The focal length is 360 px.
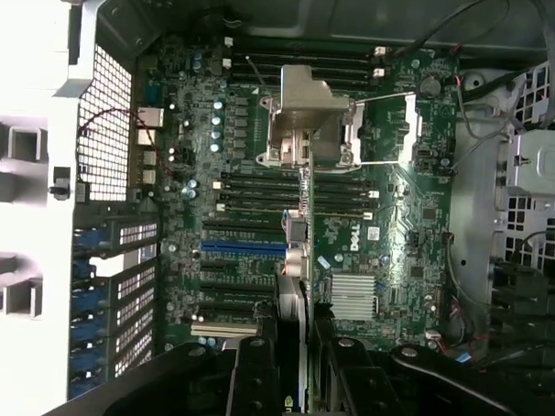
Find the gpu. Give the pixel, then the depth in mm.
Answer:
(292, 290), 149 mm

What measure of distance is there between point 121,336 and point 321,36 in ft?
1.05

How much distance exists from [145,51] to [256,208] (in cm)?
17.7

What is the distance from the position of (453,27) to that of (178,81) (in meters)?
0.26

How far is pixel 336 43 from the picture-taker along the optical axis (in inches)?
13.86

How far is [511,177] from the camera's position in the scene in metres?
0.28

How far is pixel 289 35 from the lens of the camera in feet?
1.15

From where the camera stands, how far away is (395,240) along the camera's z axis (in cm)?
35.6

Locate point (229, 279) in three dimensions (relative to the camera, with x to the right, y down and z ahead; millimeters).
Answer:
(-48, 70, 356)

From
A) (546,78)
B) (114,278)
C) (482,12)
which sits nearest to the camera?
(114,278)

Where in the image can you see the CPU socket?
[310, 115]

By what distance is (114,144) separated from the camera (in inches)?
11.29

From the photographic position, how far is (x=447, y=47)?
35.1 cm

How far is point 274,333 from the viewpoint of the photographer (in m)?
0.12

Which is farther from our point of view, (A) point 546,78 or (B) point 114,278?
(A) point 546,78

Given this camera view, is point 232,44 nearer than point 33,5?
Yes

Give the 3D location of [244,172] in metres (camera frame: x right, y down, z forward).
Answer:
(-0.033, -0.035, 0.354)

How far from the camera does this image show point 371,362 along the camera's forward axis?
96 millimetres

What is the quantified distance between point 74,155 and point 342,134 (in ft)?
0.77
